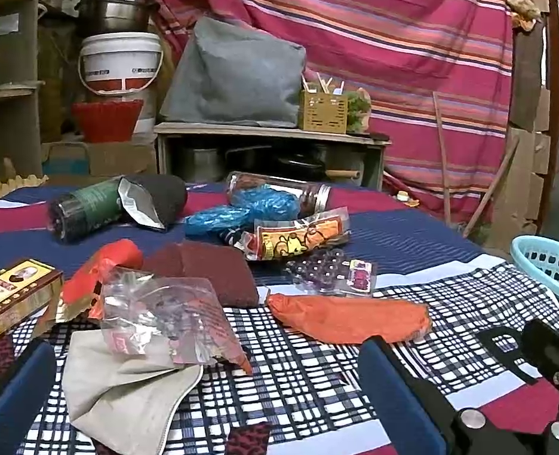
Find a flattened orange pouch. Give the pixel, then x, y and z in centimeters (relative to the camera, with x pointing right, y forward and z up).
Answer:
(349, 318), at (5.9, 29.7, -7.4)

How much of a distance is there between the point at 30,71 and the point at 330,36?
45.34 inches

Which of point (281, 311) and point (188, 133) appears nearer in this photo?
point (281, 311)

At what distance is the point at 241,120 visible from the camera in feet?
3.945

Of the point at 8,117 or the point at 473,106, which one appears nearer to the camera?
the point at 8,117

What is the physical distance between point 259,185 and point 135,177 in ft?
0.559

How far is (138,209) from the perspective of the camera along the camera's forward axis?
1.460ft

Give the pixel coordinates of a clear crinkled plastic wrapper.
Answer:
(163, 318)

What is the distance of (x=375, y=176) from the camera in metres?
1.244

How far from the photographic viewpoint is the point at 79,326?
232 mm

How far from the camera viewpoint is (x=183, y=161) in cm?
120.5

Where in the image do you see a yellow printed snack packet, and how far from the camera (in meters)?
(295, 235), 0.374 meters

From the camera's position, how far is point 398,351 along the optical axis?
0.269 meters

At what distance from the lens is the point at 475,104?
1647 millimetres

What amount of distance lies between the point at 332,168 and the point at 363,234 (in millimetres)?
828

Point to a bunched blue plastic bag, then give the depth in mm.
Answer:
(241, 214), 417 mm

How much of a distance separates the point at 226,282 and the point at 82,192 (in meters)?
0.231

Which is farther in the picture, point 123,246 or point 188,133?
point 188,133

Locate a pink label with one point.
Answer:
(360,276)

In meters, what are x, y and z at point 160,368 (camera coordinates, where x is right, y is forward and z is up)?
(-0.069, 0.200, -0.084)

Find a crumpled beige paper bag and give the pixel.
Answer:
(122, 402)

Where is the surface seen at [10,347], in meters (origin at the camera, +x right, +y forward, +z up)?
(-0.199, 0.214, -0.092)

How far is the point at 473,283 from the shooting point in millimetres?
378
